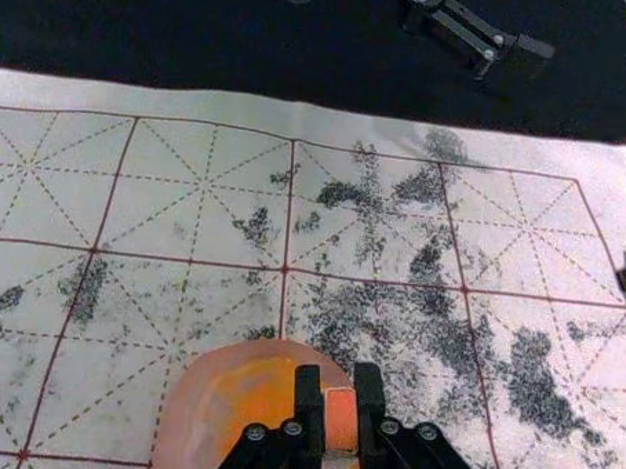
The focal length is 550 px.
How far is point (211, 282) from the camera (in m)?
0.276
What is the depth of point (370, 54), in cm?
42.9
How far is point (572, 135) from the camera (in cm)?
40.0
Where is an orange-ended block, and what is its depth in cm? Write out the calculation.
Pixel: (339, 400)
Opposite edges: (339, 387), (342, 449)
Size in the image = sqrt((342 - 339)^2 + (449 - 387)^2) = 62 px
Real size: about 1.6 cm
Distance = focal length * real size / size in the image = 550 * 1.6 / 62 = 14.2 cm
